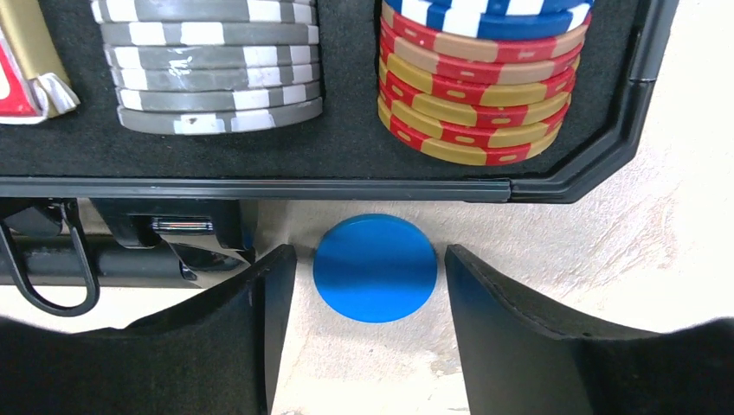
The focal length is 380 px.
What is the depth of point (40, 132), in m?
0.079
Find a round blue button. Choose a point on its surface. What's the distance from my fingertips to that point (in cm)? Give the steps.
Where the fingertips would meet: at (369, 252), depth ~ 15.0 cm
Round blue button: at (376, 264), depth ~ 14.8 cm
Forward = object depth - fingertip depth = 14.8 - 15.0 = -0.2 cm
Right of the fingertips ~ 0.2 cm
Down from the fingertips ~ 0.5 cm
Straight-line distance = sqrt(forward**2 + right**2 + down**2) = sqrt((-0.2)**2 + 0.2**2 + 0.5**2) = 0.6 cm
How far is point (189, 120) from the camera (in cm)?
6.2
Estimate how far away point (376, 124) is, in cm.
7.9
